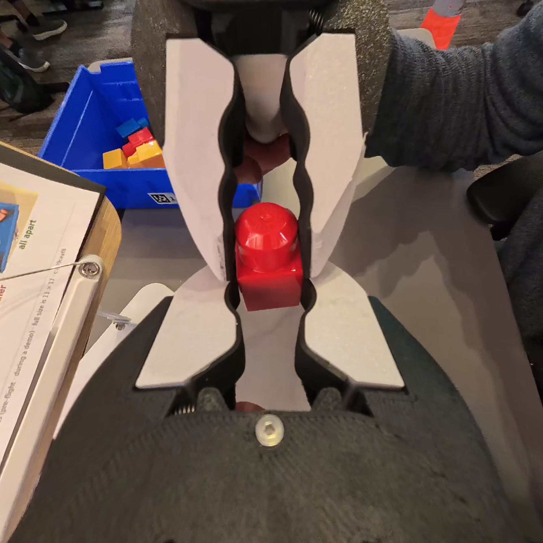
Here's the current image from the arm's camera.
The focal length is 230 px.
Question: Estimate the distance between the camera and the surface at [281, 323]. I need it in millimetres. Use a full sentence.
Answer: The range from the camera to the surface at [281, 323] is 309 mm.

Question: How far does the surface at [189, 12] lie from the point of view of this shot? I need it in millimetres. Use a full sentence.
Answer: The surface at [189, 12] lies at roughly 85 mm from the camera.

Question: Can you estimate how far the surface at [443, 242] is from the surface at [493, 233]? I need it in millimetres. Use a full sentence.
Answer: Measured in 3D, the distance from the surface at [493, 233] to the surface at [443, 242] is 88 mm.

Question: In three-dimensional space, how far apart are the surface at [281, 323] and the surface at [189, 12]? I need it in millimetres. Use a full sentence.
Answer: Taking depth into account, the surface at [281, 323] and the surface at [189, 12] are 283 mm apart.

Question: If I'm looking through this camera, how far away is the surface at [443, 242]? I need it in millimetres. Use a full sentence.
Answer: The z-distance from the camera to the surface at [443, 242] is 323 mm.

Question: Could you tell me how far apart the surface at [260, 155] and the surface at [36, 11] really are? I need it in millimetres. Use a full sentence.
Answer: Taking depth into account, the surface at [260, 155] and the surface at [36, 11] are 3689 mm apart.

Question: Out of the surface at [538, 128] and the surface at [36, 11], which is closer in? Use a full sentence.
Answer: Of the surface at [36, 11] and the surface at [538, 128], the one nearer the lens is the surface at [538, 128].

